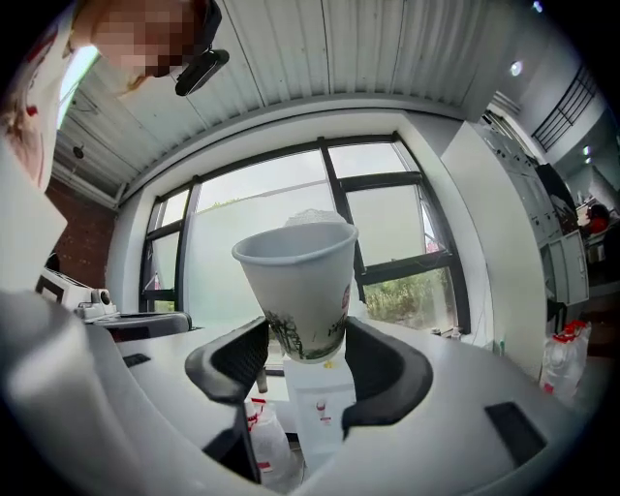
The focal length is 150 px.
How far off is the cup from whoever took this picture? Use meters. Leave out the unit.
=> 0.06
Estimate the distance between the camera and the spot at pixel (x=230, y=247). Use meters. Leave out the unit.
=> 1.31
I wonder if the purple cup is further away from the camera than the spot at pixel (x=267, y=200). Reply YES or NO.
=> Purple cup not visible.
